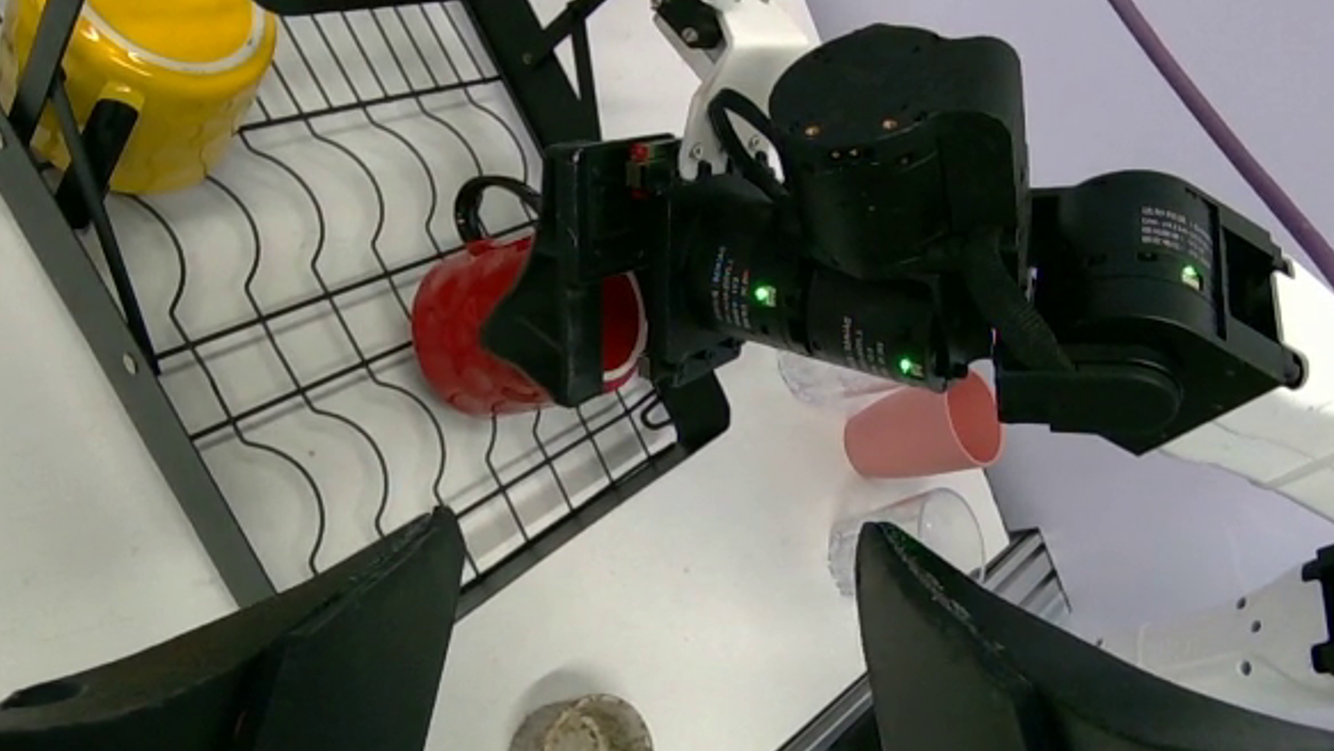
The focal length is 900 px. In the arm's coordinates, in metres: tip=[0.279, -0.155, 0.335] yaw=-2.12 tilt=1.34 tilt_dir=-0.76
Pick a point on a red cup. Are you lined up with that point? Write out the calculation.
Red cup: at (463, 287)
Where the gripper would land if it went straight down: (177, 678)
Error right in the image: about 0.072 m
Error up in the image: about 0.183 m
Image right, in the arm's axes = (cos(yaw), sin(yaw)) = (cos(-2.12), sin(-2.12)) = (-0.522, -0.853)
Image up, in the arm's axes = (-sin(yaw), cos(yaw)) = (0.853, -0.522)
Move = error right * image right + error up * image up = 0.072 * (-0.522, -0.853) + 0.183 * (0.853, -0.522) = (0.119, -0.157) m
New position = tip + move = (0.279, -0.155) + (0.119, -0.157) = (0.398, -0.312) m
Length of the move = sqrt(0.119^2 + (-0.157)^2) = 0.197 m
Lined up (within 0.02 m)? 0.197 >= 0.02, so no
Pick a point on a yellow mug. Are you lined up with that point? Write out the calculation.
Yellow mug: at (170, 40)
Where the gripper would land if it went straight down: (177, 678)
Error right in the image: about -0.073 m
Error up in the image: about 0.215 m
Image right, in the arm's axes = (cos(yaw), sin(yaw)) = (cos(-2.12), sin(-2.12)) = (-0.522, -0.853)
Image up, in the arm's axes = (-sin(yaw), cos(yaw)) = (0.853, -0.522)
Move = error right * image right + error up * image up = -0.073 * (-0.522, -0.853) + 0.215 * (0.853, -0.522) = (0.222, -0.050) m
New position = tip + move = (0.279, -0.155) + (0.222, -0.050) = (0.501, -0.205) m
Length of the move = sqrt(0.222^2 + (-0.050)^2) = 0.228 m
Lined up (within 0.02 m)? 0.228 >= 0.02, so no
